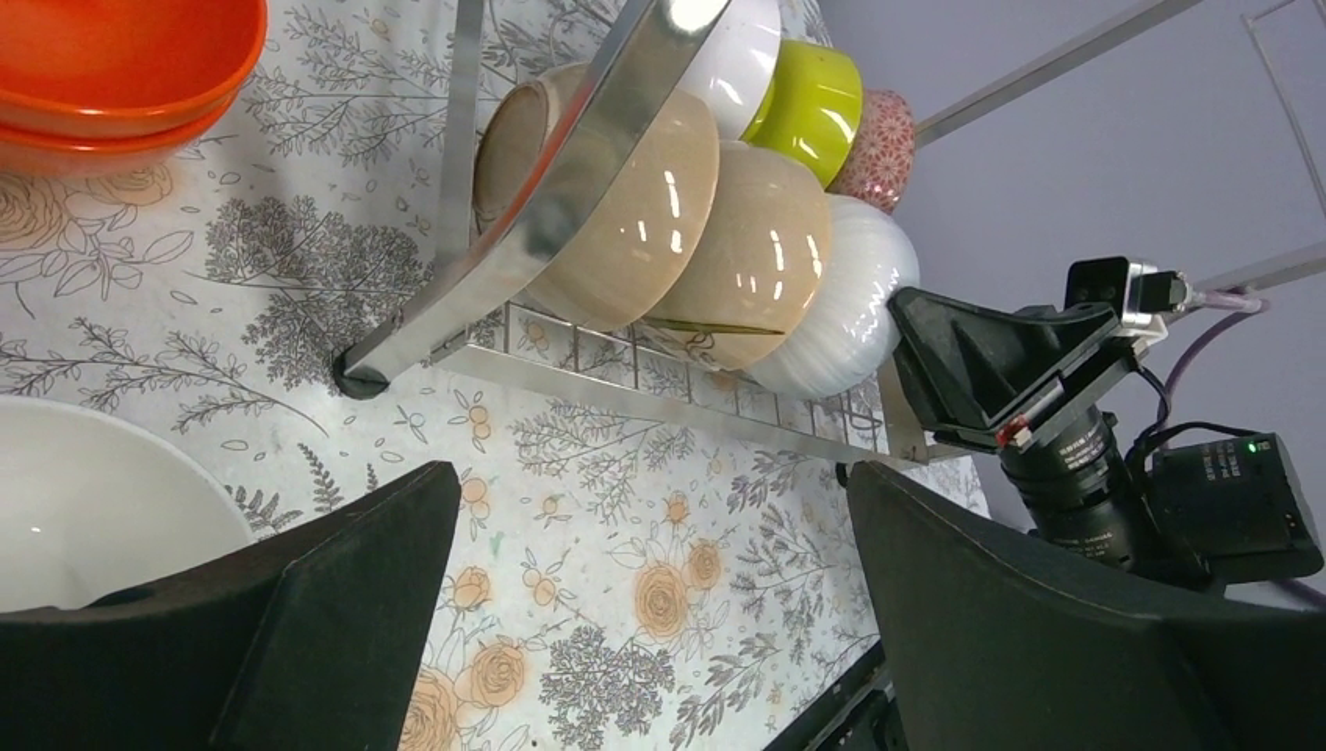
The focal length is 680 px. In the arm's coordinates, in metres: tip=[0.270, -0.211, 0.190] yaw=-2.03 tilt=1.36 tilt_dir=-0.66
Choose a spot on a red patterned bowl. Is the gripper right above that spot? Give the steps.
Red patterned bowl: at (871, 179)
Going straight down, the gripper lands at: (352, 556)
Gap right in the image: about 0.230 m
Gap up in the image: about 0.246 m
Image right, in the arm's axes = (cos(yaw), sin(yaw)) = (cos(-2.03), sin(-2.03)) = (-0.443, -0.896)
Image up, in the arm's axes = (-sin(yaw), cos(yaw)) = (0.896, -0.443)
Move = gap right * image right + gap up * image up = 0.230 * (-0.443, -0.896) + 0.246 * (0.896, -0.443) = (0.119, -0.315) m
New position = tip + move = (0.270, -0.211) + (0.119, -0.315) = (0.389, -0.526) m
Length of the move = sqrt(0.119^2 + (-0.315)^2) = 0.337 m
Lined up (within 0.02 m)? 0.337 >= 0.02, so no
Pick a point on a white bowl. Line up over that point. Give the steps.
White bowl: at (840, 344)
Going straight down, the gripper lands at: (352, 556)
Gap right in the image: about 0.174 m
Gap up in the image: about 0.111 m
Image right, in the arm's axes = (cos(yaw), sin(yaw)) = (cos(-2.03), sin(-2.03)) = (-0.443, -0.896)
Image up, in the arm's axes = (-sin(yaw), cos(yaw)) = (0.896, -0.443)
Move = gap right * image right + gap up * image up = 0.174 * (-0.443, -0.896) + 0.111 * (0.896, -0.443) = (0.022, -0.205) m
New position = tip + move = (0.270, -0.211) + (0.022, -0.205) = (0.292, -0.416) m
Length of the move = sqrt(0.022^2 + (-0.205)^2) = 0.206 m
Already lined up (within 0.02 m)? 0.206 >= 0.02, so no
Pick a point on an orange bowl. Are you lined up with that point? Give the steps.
Orange bowl: at (122, 69)
Going straight down, the gripper lands at: (352, 556)
Gap right in the image: about -0.118 m
Gap up in the image: about 0.135 m
Image right, in the arm's axes = (cos(yaw), sin(yaw)) = (cos(-2.03), sin(-2.03)) = (-0.443, -0.896)
Image up, in the arm's axes = (-sin(yaw), cos(yaw)) = (0.896, -0.443)
Move = gap right * image right + gap up * image up = -0.118 * (-0.443, -0.896) + 0.135 * (0.896, -0.443) = (0.173, 0.046) m
New position = tip + move = (0.270, -0.211) + (0.173, 0.046) = (0.443, -0.165) m
Length of the move = sqrt(0.173^2 + 0.046^2) = 0.179 m
Lined up (within 0.02 m)? 0.179 >= 0.02, so no
